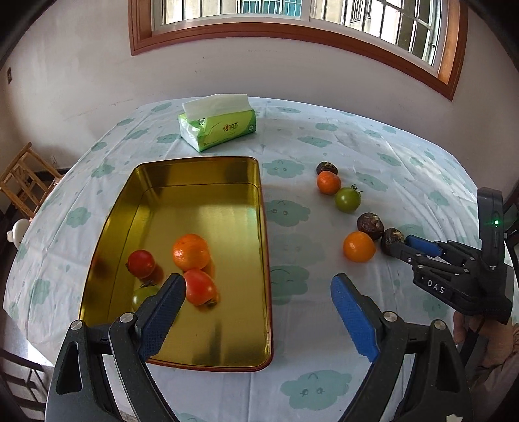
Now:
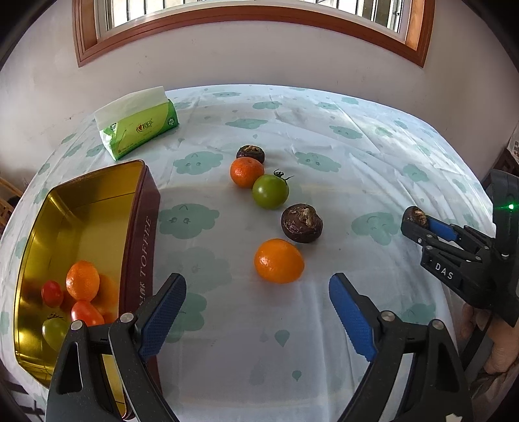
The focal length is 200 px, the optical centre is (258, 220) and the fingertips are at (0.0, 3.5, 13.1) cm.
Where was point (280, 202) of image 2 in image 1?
[355, 209]
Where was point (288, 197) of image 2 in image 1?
[359, 206]
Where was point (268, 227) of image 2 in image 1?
[346, 225]
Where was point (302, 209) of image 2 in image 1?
[373, 216]
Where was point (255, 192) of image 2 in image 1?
[338, 199]
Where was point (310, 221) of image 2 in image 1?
[378, 225]
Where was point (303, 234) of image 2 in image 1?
[374, 233]
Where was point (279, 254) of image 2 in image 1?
[363, 241]
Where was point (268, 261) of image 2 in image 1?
[357, 245]
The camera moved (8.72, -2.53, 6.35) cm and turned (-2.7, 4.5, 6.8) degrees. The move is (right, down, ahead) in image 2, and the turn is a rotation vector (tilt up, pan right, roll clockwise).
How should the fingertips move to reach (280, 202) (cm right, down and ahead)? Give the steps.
In image 1: (355, 209)
Lens distortion: too large to triangulate
Depth: about 19.5 cm
Right of the camera = (x - centre x) * depth / focal length = (280 - 258) * 19.5 / 200 = 2.1 cm
Down from the camera = (y - centre y) * depth / focal length = (202 - 220) * 19.5 / 200 = -1.8 cm
From the fingertips = (right, down, depth) - fingertips = (2.1, -1.8, 19.5) - (0.0, 3.5, 13.1) = (2.1, -5.3, 6.4) cm
Between the fingers? no
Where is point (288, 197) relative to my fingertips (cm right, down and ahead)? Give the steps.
In image 1: (359, 206)
Lens distortion: too large to triangulate
Depth: about 22.0 cm
Right of the camera = (x - centre x) * depth / focal length = (288 - 258) * 22.0 / 200 = 3.3 cm
Down from the camera = (y - centre y) * depth / focal length = (197 - 220) * 22.0 / 200 = -2.5 cm
From the fingertips = (right, down, depth) - fingertips = (3.3, -2.5, 22.0) - (0.0, 3.5, 13.1) = (3.3, -6.0, 8.9) cm
Between the fingers? no
